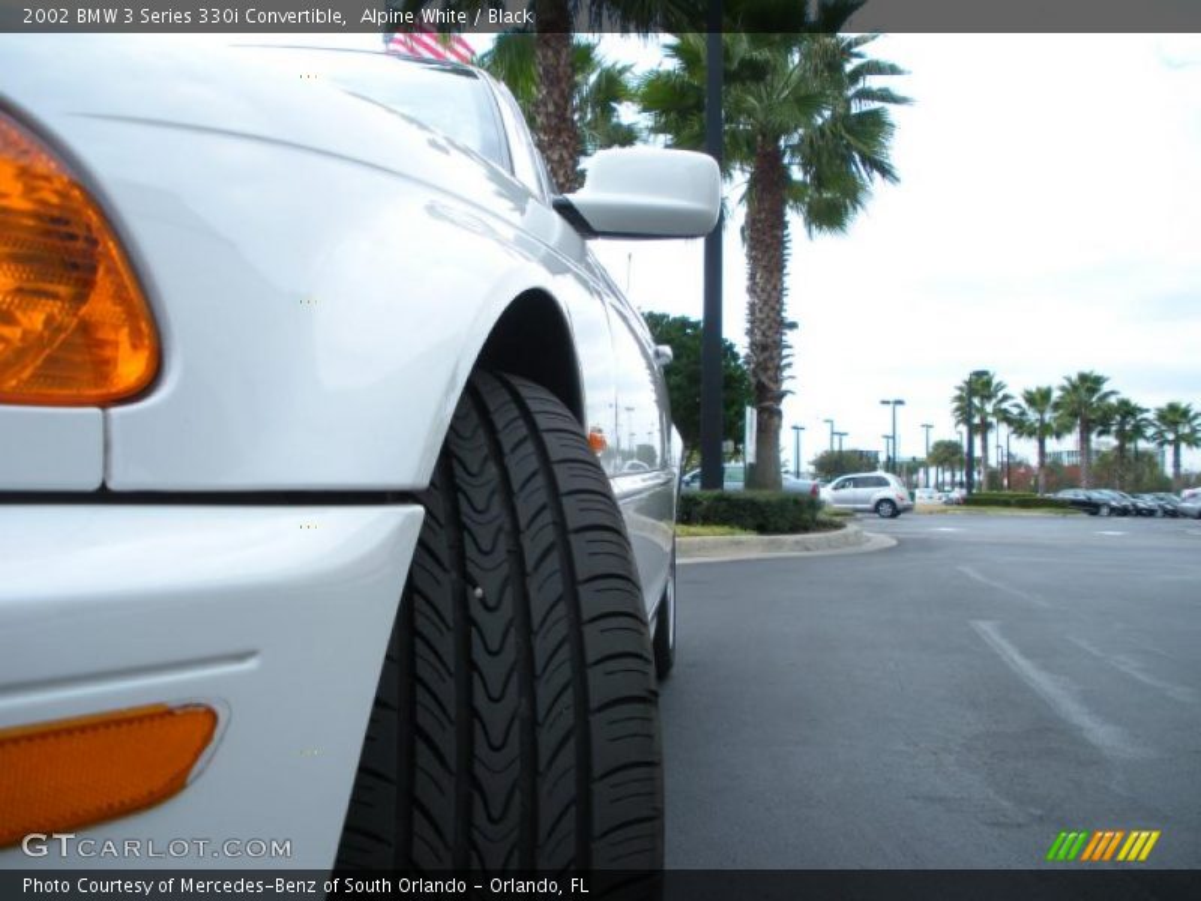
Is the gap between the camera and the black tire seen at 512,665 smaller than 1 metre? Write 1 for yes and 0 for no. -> 0
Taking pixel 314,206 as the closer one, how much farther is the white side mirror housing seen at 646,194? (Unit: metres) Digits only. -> 0.42
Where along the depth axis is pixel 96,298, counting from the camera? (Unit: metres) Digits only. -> 1.80
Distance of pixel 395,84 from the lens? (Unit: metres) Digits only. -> 2.43
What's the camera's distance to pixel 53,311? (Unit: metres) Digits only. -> 1.80
